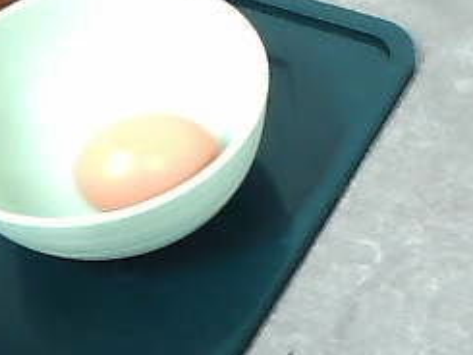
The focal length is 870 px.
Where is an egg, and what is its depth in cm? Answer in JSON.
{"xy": [139, 157], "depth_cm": 34.8}
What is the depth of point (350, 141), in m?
0.390
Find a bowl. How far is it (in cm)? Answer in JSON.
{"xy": [83, 54], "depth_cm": 37.6}
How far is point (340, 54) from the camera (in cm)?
42.8
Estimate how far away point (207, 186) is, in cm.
32.0
